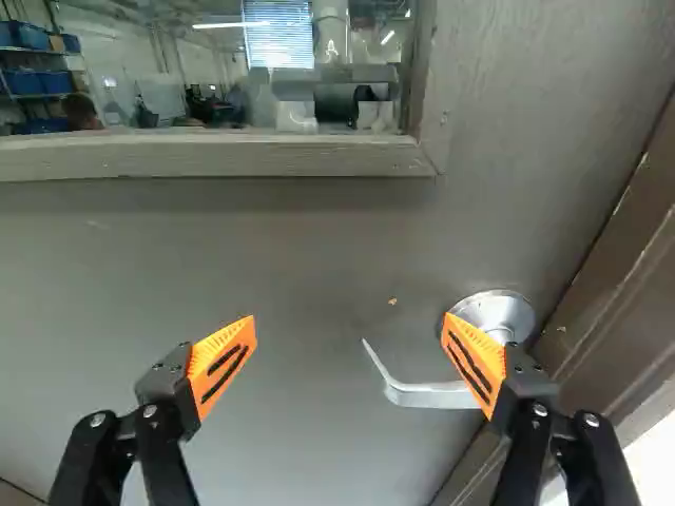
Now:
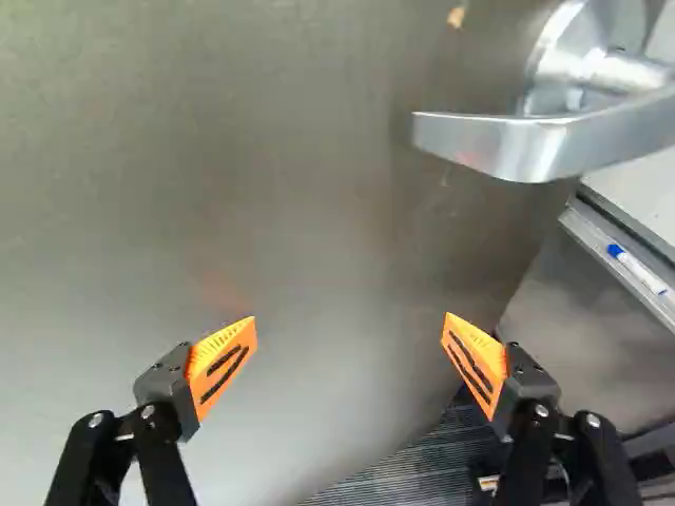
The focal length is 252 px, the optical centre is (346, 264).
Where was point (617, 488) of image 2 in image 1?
on the gripper
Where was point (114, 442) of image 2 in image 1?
on the gripper
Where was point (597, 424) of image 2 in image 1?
on the gripper
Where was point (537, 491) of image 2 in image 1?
on the gripper
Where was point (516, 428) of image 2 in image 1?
on the gripper
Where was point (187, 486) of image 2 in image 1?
on the gripper
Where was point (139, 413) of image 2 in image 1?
on the gripper
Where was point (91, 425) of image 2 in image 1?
on the gripper
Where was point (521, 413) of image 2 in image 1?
on the gripper
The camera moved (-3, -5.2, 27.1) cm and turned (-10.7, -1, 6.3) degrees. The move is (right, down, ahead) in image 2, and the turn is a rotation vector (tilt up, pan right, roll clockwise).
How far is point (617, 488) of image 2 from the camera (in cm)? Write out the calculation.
In image 1: it moves with the camera, so can't triangulate
Estimated depth ≈ 7.5 cm
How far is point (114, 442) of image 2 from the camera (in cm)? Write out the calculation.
In image 1: it moves with the camera, so can't triangulate
Estimated depth ≈ 9.9 cm
